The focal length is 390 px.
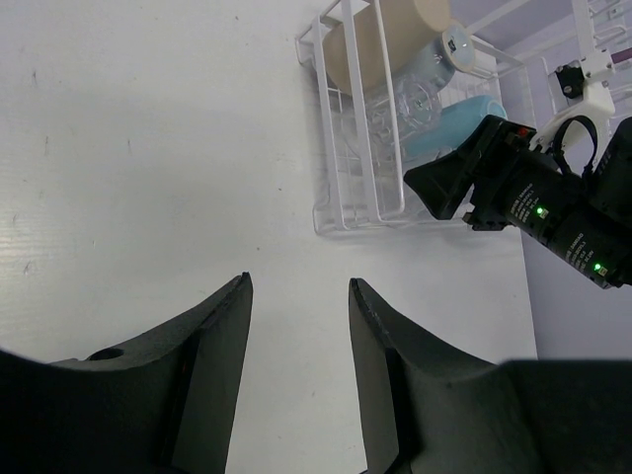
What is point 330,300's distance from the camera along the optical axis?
1.558ft

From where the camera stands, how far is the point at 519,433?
0.03 metres

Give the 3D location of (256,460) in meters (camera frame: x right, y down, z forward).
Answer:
(-0.060, 0.227, 0.394)

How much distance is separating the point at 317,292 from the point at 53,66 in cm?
34.1

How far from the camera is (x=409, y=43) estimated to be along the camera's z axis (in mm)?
394

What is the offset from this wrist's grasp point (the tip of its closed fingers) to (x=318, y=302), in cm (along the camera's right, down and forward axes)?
(1.1, 5.8, 31.5)

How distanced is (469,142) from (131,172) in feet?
1.01

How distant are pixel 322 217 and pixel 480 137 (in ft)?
0.70

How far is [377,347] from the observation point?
8.4 centimetres

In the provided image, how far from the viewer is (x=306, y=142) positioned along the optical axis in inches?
19.03

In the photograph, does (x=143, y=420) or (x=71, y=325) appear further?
(x=71, y=325)

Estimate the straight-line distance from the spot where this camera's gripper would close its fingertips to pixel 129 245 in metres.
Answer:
0.26

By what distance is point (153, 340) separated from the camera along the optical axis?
3.35 inches

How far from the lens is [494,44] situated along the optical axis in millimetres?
828

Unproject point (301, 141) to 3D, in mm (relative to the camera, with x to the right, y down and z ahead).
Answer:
(-16, -121, 478)

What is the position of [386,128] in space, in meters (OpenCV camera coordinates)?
(0.078, -0.120, 0.420)

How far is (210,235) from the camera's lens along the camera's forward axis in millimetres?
395

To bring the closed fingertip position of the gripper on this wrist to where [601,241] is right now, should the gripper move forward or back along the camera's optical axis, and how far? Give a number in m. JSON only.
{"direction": "forward", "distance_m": 0.128}

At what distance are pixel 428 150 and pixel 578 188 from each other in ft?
0.73

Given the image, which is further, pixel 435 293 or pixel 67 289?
pixel 435 293

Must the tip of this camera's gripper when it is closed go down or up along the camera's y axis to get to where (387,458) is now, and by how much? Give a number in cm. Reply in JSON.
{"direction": "down", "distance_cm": 2.5}

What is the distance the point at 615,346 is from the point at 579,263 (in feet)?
1.84

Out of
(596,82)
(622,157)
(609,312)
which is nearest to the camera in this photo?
(622,157)

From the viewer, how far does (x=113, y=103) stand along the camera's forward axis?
0.35 metres

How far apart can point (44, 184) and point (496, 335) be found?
69.3 centimetres

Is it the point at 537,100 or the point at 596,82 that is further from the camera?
the point at 537,100

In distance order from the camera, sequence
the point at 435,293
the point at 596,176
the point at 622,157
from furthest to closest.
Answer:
the point at 435,293 → the point at 596,176 → the point at 622,157
